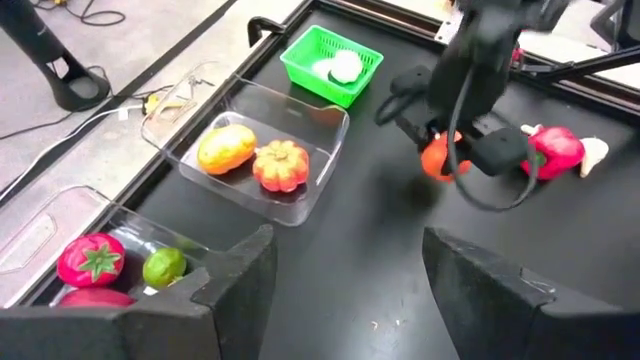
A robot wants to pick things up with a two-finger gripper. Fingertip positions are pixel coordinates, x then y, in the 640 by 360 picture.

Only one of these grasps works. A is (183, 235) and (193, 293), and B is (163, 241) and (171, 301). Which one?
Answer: B

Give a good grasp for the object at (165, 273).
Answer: [[164, 241], [172, 300]]

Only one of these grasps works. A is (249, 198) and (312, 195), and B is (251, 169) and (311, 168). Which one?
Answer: B

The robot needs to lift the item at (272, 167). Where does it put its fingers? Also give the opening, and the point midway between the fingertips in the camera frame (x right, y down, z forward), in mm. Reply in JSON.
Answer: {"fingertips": [[251, 173], [311, 164]], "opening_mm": 90, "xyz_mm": [-61, -22, 486]}

